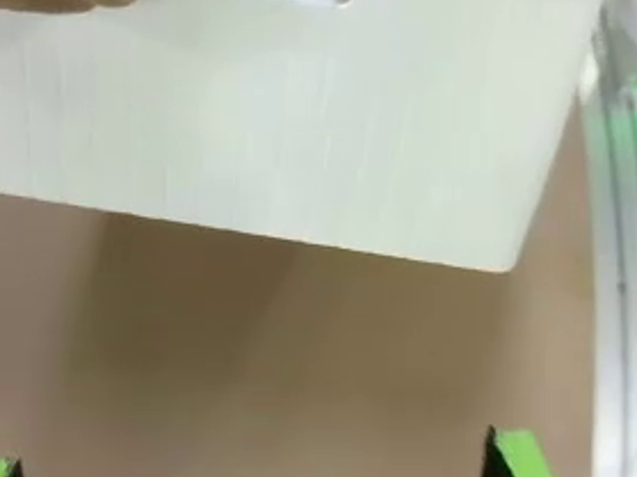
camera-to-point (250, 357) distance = 0.521m
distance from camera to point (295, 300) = 0.544m
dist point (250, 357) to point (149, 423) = 0.077m
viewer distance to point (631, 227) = 0.758m
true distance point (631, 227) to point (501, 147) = 0.490m
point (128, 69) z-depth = 0.310m
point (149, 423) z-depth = 0.493m
